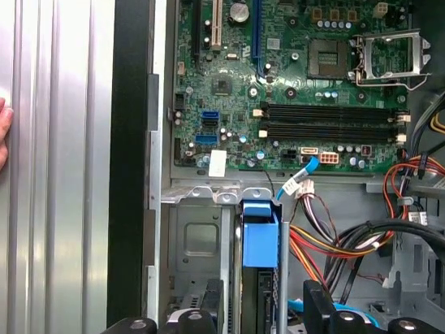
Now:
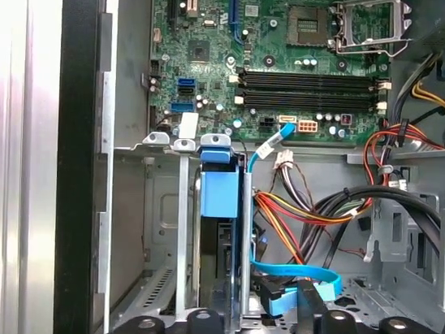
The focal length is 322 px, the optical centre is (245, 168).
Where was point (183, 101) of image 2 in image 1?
[207, 133]
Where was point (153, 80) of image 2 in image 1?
[178, 114]
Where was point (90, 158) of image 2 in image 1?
[140, 216]
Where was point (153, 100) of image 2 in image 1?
[177, 132]
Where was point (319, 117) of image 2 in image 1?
[340, 148]
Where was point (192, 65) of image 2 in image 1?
[216, 97]
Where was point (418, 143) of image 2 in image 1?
[437, 175]
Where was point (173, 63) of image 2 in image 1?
[196, 96]
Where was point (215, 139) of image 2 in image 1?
[256, 192]
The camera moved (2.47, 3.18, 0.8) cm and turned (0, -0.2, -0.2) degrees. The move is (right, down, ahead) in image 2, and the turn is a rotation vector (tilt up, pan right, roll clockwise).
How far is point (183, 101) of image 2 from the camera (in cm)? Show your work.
In image 1: (207, 133)
Lens distortion: small
With the camera's turn undone = (207, 133) rotated by (0, 0.2, 0.2) degrees = (208, 133)
Shift in y = 133 - 101 = 32 px
Pixels from centre = 133 - 168 = -35 px
Depth = (focal length * move down - pixels from centre * move ahead) / shift = (322 * 3.18 - (-35) * 0.8) / 32 = (1023.96 - (-28)) / 32 = 1051.96 / 32 = 32.9 cm
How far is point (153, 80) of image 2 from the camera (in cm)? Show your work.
In image 1: (178, 114)
Lens distortion: small
With the camera's turn undone = (178, 114) rotated by (0, 0.2, 0.2) degrees = (179, 114)
Shift in y = 114 - 80 = 34 px
Pixels from centre = 114 - 168 = -54 px
Depth = (focal length * move down - pixels from centre * move ahead) / shift = (322 * 3.18 - (-54) * 0.8) / 34 = (1023.96 - (-43.2)) / 34 = 1067.16 / 34 = 31.4 cm
